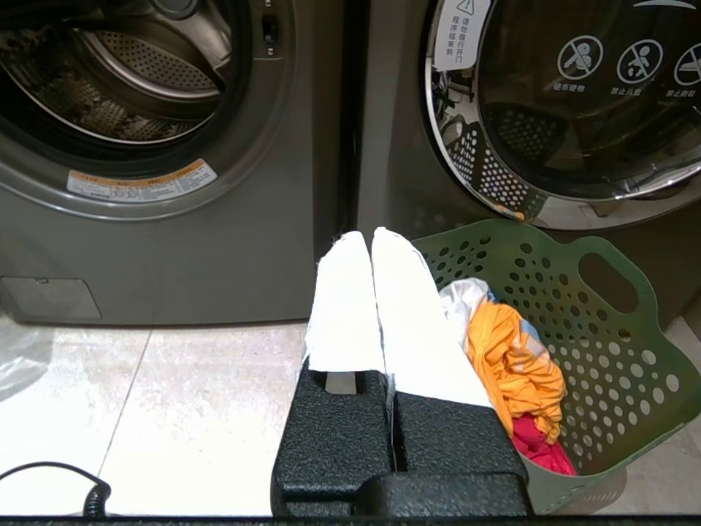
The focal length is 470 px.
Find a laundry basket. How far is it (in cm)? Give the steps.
Position in the image: (635, 388)
Edges: (518, 223), (627, 464)
Apparent size = √((627 - 518)² + (464 - 223)²) = 265 px
True size ≈ 37.2 cm
Distance = focal length · true size / apparent size = 470 · 37.2 / 265 = 66.0 cm
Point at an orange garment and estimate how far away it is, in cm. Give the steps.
Position in the image: (518, 371)
Edges: (482, 301), (554, 442)
Apparent size = √((554 - 482)² + (442 - 301)²) = 158 px
True size ≈ 26.2 cm
Distance = focal length · true size / apparent size = 470 · 26.2 / 158 = 77.9 cm
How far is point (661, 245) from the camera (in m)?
0.793
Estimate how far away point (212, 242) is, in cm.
79.6
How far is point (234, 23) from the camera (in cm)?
60.2
